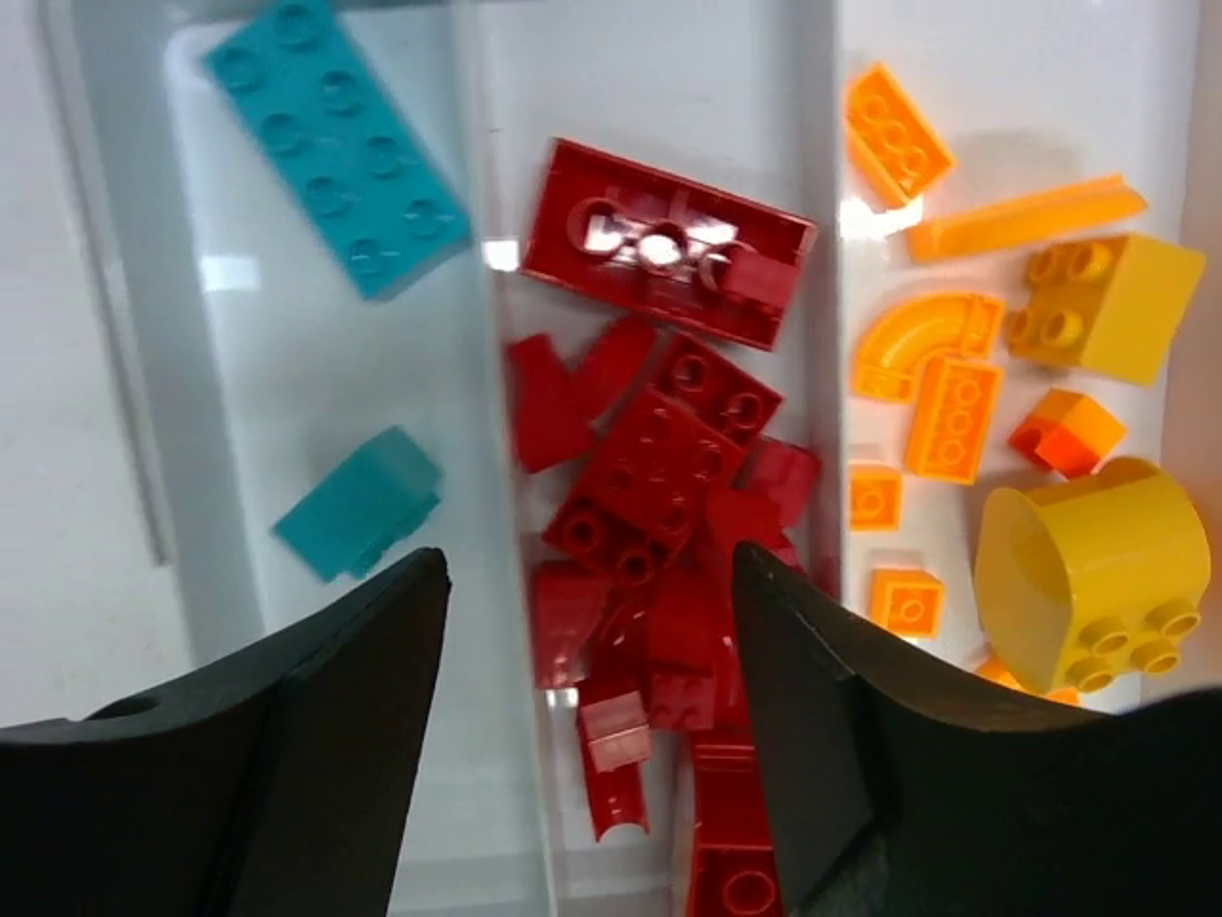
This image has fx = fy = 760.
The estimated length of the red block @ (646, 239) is 6 cm.
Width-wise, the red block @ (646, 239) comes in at 3 cm.
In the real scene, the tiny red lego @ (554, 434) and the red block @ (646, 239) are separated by 5 cm, point to point.
